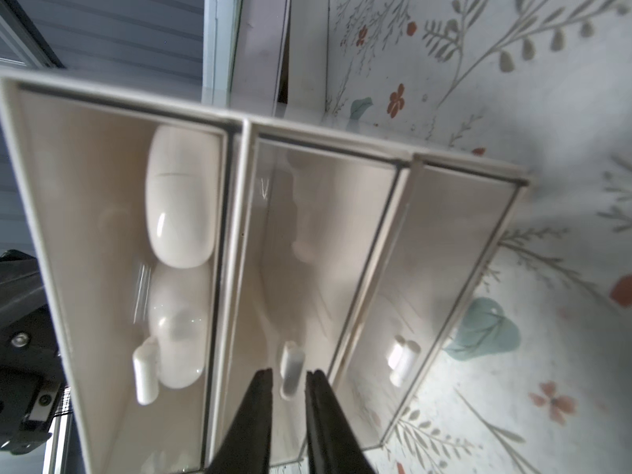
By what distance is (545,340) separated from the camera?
0.093m

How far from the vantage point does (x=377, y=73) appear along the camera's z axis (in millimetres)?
186

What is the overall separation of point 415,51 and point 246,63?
0.138 meters

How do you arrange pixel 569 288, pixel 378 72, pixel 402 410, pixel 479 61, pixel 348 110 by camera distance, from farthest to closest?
1. pixel 348 110
2. pixel 378 72
3. pixel 402 410
4. pixel 479 61
5. pixel 569 288

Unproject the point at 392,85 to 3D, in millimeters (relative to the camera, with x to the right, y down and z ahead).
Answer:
(47, -88, 170)

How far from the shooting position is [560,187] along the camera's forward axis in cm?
9.1

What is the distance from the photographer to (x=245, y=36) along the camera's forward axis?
21.8 cm

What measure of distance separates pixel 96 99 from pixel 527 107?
131 millimetres

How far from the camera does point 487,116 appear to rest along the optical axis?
11.3cm

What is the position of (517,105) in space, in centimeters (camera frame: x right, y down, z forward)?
(7.2, -4.5, 10.3)

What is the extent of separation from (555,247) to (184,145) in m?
0.115

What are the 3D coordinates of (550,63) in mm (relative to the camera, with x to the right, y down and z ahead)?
(77, -54, 95)

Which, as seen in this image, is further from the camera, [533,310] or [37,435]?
[37,435]

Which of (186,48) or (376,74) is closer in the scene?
(376,74)

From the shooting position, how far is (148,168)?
0.069m

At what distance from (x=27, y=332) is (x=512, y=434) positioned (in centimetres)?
22.5

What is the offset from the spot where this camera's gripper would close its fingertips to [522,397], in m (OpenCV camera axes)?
(0.078, 0.001, 0.002)

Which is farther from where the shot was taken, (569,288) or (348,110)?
(348,110)

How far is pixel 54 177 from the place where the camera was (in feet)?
0.186

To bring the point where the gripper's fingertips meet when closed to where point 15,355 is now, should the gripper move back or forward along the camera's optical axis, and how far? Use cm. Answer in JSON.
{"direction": "forward", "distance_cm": 3.1}

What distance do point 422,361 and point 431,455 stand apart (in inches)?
1.56

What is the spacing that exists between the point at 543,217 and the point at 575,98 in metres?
0.034

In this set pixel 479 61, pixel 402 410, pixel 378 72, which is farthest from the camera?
pixel 378 72

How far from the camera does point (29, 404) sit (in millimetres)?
132

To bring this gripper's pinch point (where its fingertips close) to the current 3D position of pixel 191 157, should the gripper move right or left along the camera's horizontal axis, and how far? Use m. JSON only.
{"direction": "left", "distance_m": 0.024}

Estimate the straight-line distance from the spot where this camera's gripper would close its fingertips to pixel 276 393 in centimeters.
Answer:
2.4

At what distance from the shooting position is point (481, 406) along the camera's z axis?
0.110 metres
